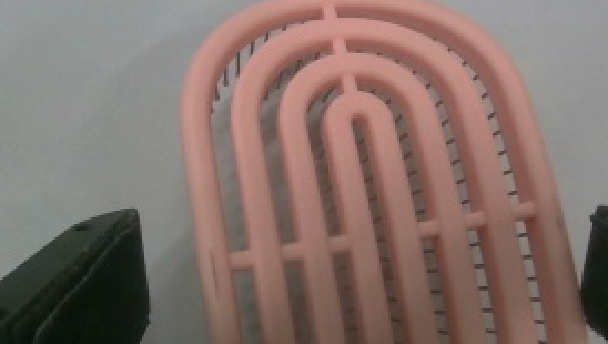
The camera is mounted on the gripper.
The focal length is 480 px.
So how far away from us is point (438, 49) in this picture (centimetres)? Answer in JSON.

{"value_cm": 10.8}

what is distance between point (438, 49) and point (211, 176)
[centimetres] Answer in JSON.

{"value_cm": 5.7}

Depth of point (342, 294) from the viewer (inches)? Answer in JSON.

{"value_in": 3.7}

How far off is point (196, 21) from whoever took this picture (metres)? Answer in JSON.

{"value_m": 0.138}

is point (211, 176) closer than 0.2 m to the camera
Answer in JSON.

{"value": true}

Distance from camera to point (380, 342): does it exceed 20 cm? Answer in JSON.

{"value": false}

